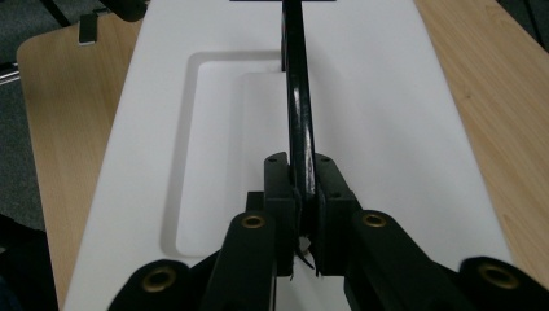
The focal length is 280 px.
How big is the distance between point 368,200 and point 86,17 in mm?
425

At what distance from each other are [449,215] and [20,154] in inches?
51.12

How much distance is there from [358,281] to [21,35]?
65.98 inches

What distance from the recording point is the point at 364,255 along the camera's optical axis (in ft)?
0.203

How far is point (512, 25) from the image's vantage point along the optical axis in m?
0.358

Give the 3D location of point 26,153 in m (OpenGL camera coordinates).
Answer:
(-0.874, 0.006, -0.986)

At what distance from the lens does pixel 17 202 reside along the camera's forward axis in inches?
36.43

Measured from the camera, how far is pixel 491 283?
53 millimetres

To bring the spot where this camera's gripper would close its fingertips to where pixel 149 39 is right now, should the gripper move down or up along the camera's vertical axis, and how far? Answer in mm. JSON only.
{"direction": "up", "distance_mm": 89}

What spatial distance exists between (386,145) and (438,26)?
0.951ft

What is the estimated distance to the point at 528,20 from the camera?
1.179 meters

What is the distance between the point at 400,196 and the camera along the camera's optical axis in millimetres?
142

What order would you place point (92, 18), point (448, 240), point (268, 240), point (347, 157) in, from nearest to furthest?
1. point (268, 240)
2. point (448, 240)
3. point (347, 157)
4. point (92, 18)

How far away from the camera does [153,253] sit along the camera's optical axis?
0.118m

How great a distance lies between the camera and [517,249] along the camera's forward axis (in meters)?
0.263

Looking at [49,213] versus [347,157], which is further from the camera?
[49,213]

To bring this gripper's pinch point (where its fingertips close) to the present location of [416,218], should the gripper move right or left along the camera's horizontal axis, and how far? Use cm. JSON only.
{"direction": "right", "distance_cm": 5.8}

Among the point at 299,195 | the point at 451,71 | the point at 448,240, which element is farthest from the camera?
the point at 451,71

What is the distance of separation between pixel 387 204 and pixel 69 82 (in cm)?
37.6

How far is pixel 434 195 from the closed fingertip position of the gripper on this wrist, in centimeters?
7.8

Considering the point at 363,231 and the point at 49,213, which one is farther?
the point at 49,213

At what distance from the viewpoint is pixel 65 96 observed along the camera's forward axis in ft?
1.075

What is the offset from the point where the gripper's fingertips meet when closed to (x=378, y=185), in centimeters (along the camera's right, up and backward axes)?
(4.6, -1.0, -3.5)

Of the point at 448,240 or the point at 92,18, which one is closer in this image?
the point at 448,240

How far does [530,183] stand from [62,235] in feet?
1.543

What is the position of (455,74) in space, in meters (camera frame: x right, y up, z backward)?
(0.216, 0.096, -0.333)

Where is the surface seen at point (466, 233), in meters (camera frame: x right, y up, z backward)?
(0.085, -0.035, -0.123)
